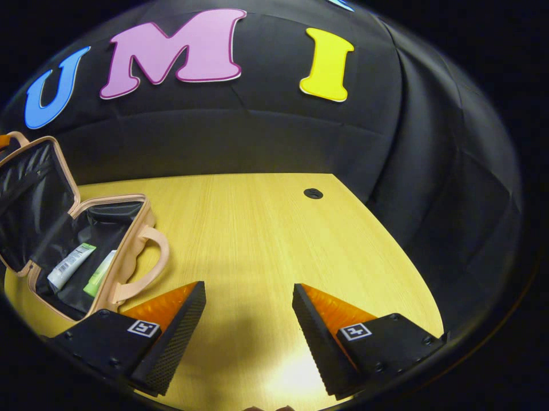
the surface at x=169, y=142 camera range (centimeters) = 40.4
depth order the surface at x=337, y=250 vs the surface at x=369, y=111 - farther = surface at x=369, y=111
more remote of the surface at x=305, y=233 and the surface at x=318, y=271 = surface at x=305, y=233
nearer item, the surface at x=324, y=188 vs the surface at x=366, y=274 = surface at x=366, y=274
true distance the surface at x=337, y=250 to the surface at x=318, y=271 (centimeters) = 7.1
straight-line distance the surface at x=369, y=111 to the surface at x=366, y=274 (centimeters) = 54.5
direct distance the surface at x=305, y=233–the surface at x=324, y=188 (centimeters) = 23.0
